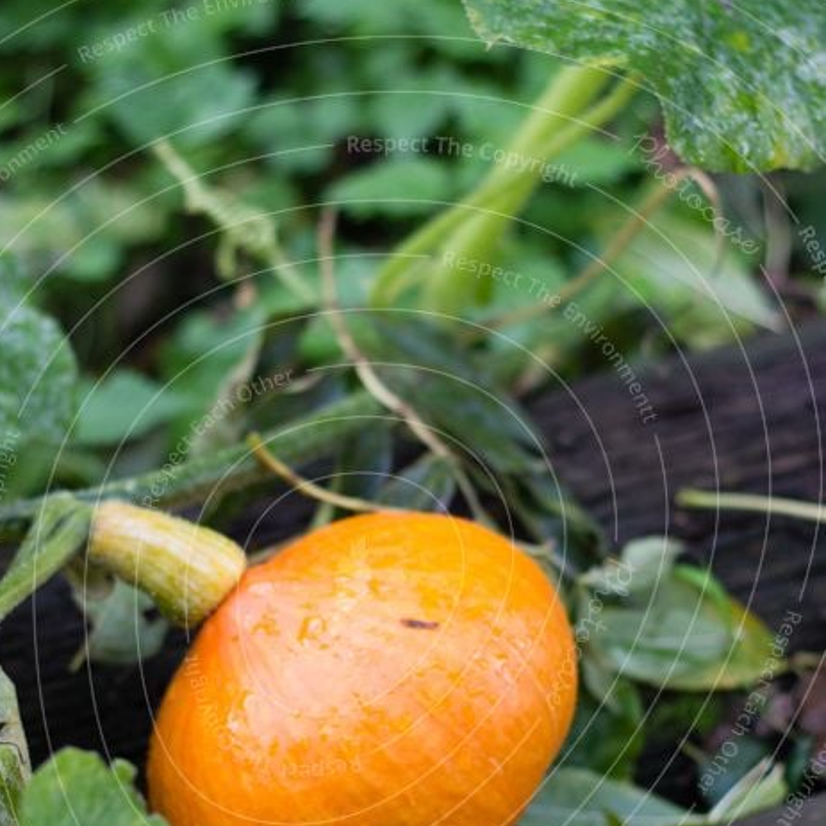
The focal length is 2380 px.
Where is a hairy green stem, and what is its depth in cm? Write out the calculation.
Pixel: (502, 177)
Edge pixels: (373, 302), (603, 70)
Span in the image = √((603 − 373)² + (302 − 70)²) = 327 px
Real span ≈ 14.1 cm
Distance = focal length × real span / span in the image = 2380 × 14.1 / 327 = 102.6 cm
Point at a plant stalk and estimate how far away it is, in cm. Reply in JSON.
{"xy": [214, 468], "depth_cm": 91.8}
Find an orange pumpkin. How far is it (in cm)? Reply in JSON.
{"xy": [363, 723], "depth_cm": 80.5}
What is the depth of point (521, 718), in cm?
81.9
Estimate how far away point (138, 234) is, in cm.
136.7
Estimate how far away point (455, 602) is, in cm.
82.2
